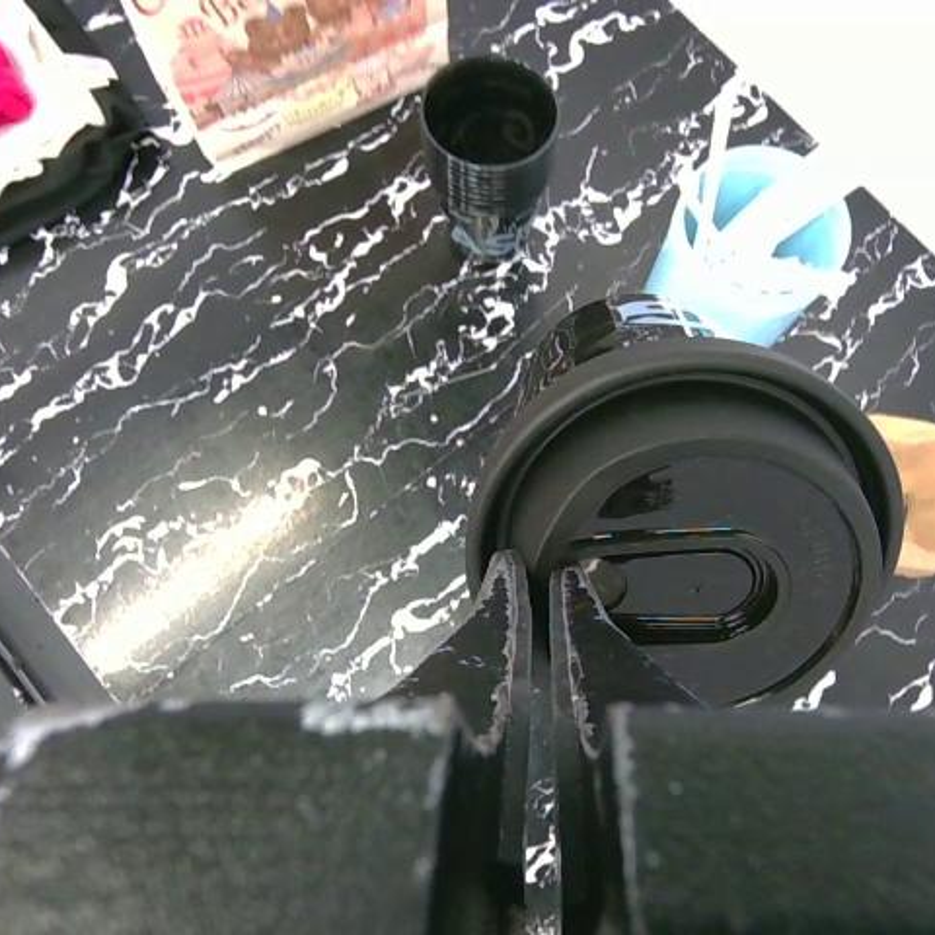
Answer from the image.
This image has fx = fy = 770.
the lidless black cup seen at [489, 112] longest dimension - 136 mm
the lidless black cup seen at [489, 112] grasp width - 80 mm
camera depth of the lidless black cup seen at [489, 112] - 527 mm
